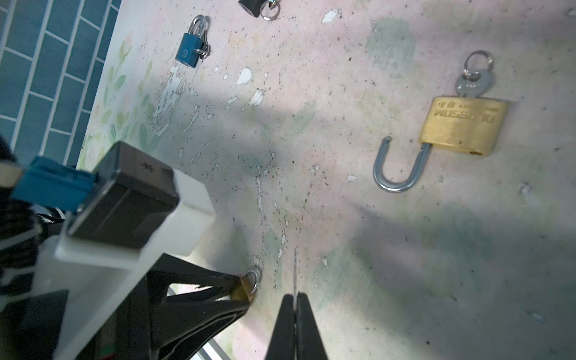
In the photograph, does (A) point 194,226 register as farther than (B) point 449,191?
No

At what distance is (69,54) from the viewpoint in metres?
0.47

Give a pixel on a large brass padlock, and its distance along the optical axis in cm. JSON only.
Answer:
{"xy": [461, 127], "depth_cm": 11.5}

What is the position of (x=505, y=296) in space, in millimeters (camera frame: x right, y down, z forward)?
(111, 53, 105)

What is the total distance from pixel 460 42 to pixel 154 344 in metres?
0.24

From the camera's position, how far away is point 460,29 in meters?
0.13

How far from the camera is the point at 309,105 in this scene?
0.585 ft

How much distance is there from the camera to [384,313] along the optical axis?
0.13m

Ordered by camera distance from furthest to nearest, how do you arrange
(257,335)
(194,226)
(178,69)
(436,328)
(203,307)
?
1. (178,69)
2. (257,335)
3. (203,307)
4. (436,328)
5. (194,226)

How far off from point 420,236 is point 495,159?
5.7 cm

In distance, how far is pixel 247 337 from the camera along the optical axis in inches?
7.15

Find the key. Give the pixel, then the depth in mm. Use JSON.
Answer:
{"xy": [295, 274], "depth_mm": 166}

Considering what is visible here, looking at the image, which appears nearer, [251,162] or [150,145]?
[251,162]

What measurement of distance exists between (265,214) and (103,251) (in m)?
0.12

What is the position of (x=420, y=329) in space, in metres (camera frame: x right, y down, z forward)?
(0.076, 0.079, 0.121)

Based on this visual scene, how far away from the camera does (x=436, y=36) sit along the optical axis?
0.14m

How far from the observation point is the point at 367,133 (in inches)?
5.91

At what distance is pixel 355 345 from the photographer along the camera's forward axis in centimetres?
13.8

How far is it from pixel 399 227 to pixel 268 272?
0.11 m
